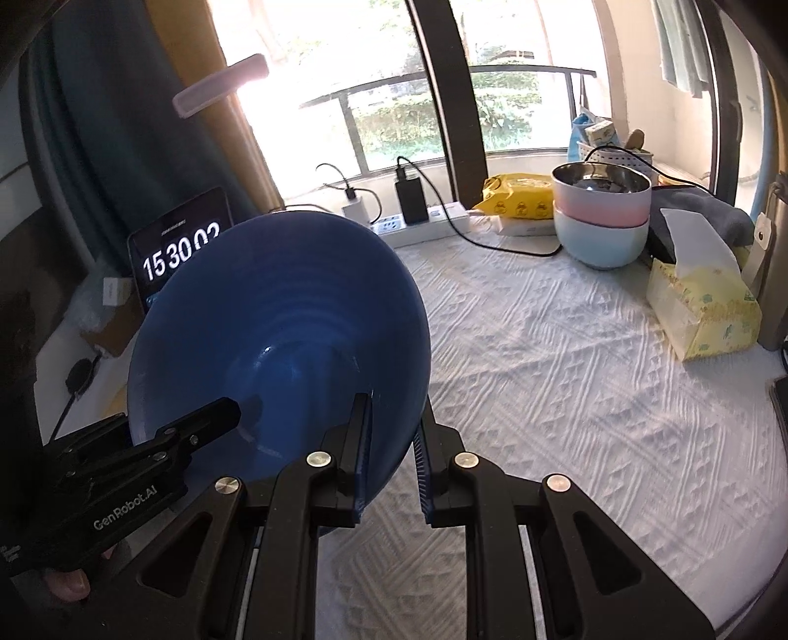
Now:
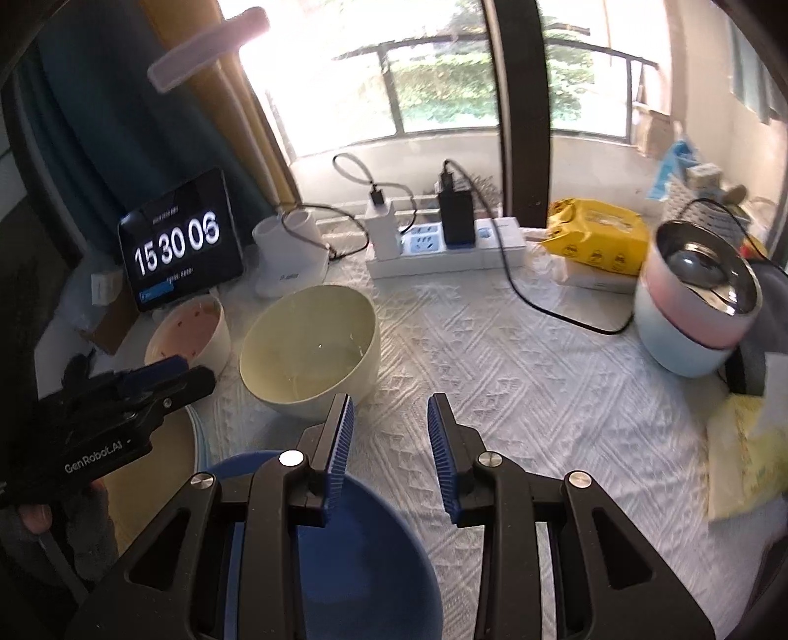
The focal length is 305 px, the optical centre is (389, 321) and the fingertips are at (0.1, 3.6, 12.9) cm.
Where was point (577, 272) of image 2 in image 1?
[510, 225]
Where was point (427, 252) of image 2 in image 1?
[392, 230]
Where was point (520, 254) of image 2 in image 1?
[465, 223]
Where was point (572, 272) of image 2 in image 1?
[506, 224]
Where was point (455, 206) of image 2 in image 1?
[409, 193]
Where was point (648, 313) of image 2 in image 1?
[565, 225]
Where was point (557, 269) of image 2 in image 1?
[494, 225]
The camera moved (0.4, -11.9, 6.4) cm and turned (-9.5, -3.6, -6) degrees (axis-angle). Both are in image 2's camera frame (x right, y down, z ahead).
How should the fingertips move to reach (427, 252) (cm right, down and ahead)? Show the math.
Same point in image 1: (392, 230)
Lens distortion: small
With the camera's turn undone = (392, 230) rotated by (9.5, 3.6, 6) degrees = (425, 173)
Parallax in y = 173 - 252 = -79 px
Pixels from centre = 173 - 321 = -148 px
Depth = (focal length * move down - pixels from centre * move ahead) / parallax = (305 * (-11.9) - (-148) * 6.4) / (-79) = (-3629.5 - (-947.2)) / (-79) = -2682.3 / (-79) = 34.0 cm
Right of the camera ≈ 4.3 cm
Down from the camera ≈ -7.9 cm
Offset = (right, down, depth) - fingertips = (4.3, -7.9, 34.0) - (0.1, 3.6, 12.9) = (4.2, -11.5, 21.1) cm
Would closing now pinch that exact spot? no
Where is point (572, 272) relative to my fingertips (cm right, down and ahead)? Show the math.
Same point in image 1: (506, 224)
Lens distortion: large, but it has little effect on this depth
With the camera's turn undone = (506, 224) rotated by (9.5, 3.6, 6) degrees = (551, 176)
Parallax in y = 176 - 272 = -96 px
Pixels from centre = 176 - 321 = -145 px
Depth = (focal length * move down - pixels from centre * move ahead) / parallax = (305 * (-11.9) - (-145) * 6.4) / (-96) = (-3629.5 - (-928)) / (-96) = -2701.5 / (-96) = 28.1 cm
Right of the camera ≈ 19.6 cm
Down from the camera ≈ -5.3 cm
Offset = (right, down, depth) - fingertips = (19.6, -5.3, 28.1) - (0.1, 3.6, 12.9) = (19.5, -8.9, 15.2) cm
Would closing now pinch that exact spot? no
